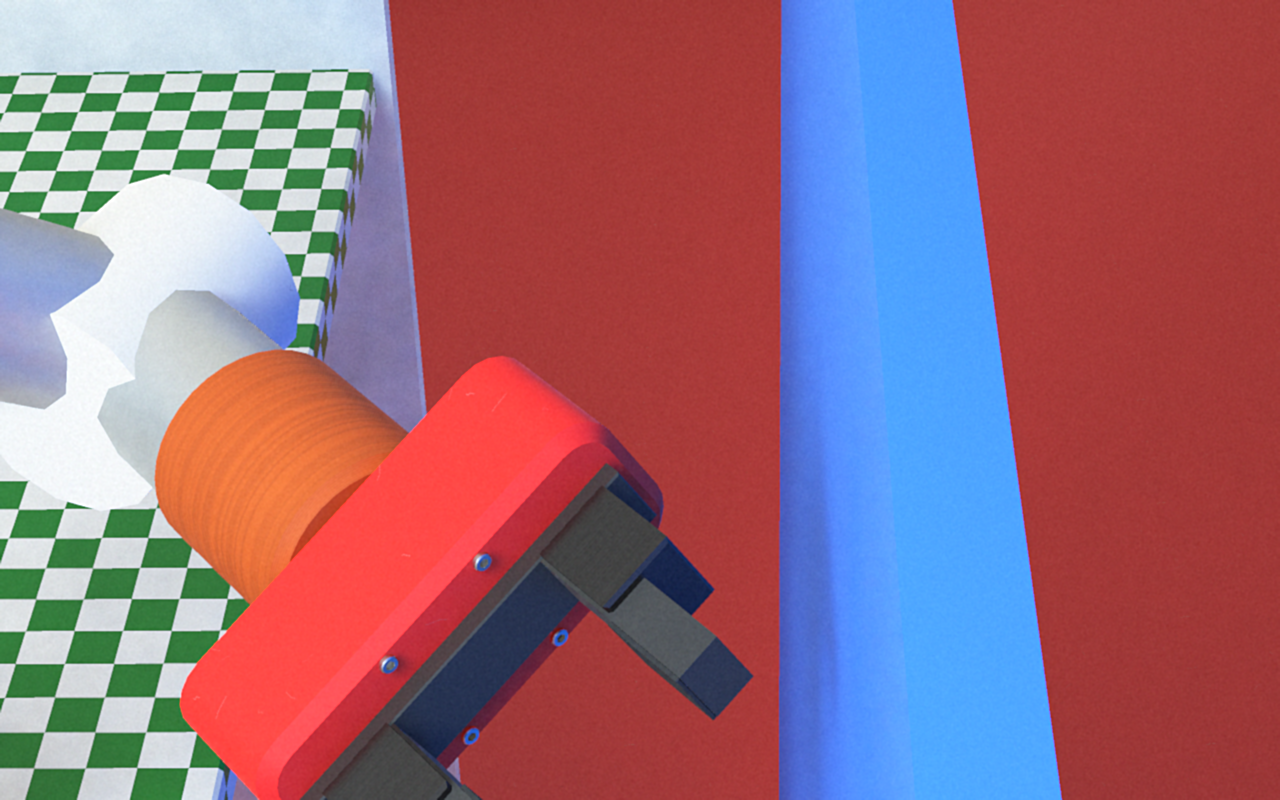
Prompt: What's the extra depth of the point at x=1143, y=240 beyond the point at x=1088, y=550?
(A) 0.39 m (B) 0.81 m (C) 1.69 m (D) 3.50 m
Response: A

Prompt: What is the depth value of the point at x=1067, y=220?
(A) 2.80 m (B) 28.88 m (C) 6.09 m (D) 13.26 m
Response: A

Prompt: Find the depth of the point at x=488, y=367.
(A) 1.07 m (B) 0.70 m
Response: B

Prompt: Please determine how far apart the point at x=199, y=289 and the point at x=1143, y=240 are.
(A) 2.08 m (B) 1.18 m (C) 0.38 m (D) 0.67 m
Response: A

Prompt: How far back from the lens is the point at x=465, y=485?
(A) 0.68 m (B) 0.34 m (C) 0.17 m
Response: A

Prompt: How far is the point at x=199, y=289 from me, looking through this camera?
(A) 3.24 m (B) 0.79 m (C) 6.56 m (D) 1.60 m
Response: B

